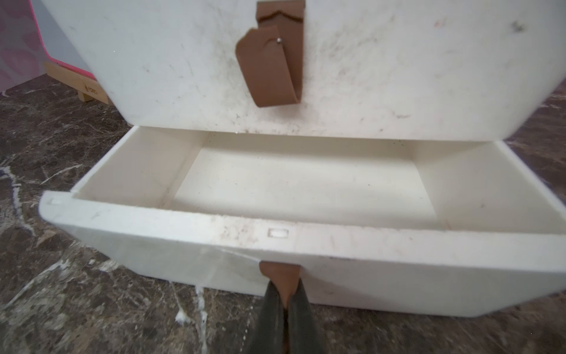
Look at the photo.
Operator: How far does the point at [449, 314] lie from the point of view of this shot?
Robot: 12.3 centimetres
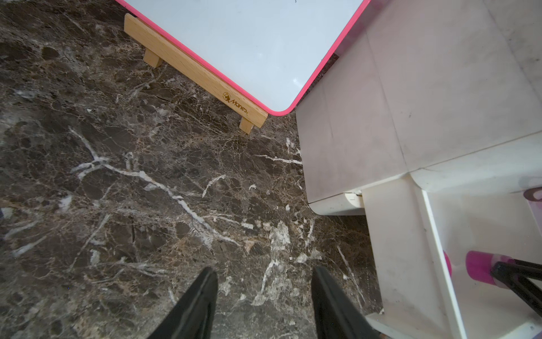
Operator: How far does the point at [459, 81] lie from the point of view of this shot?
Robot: 13.7 centimetres
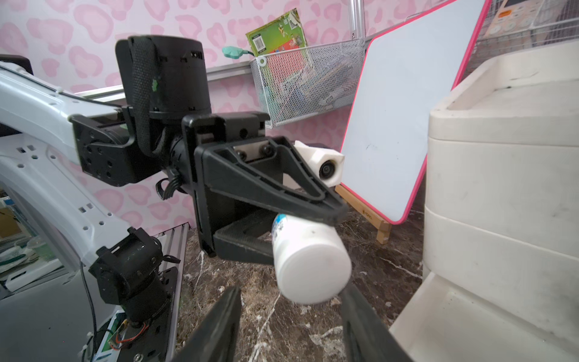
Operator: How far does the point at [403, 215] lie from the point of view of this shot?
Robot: 35.5 centimetres
